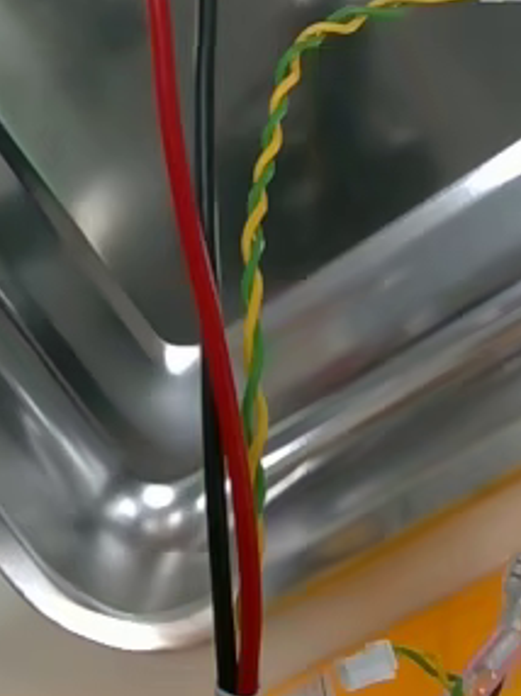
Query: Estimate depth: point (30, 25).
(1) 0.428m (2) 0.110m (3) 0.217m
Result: (3) 0.217m
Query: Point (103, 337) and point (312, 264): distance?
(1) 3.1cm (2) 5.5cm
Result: (2) 5.5cm
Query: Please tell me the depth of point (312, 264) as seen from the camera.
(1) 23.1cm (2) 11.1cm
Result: (1) 23.1cm
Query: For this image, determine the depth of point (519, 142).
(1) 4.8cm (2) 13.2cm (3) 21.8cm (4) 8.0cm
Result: (3) 21.8cm
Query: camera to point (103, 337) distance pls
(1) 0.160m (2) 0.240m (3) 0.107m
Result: (2) 0.240m
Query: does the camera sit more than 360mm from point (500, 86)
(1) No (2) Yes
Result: (1) No
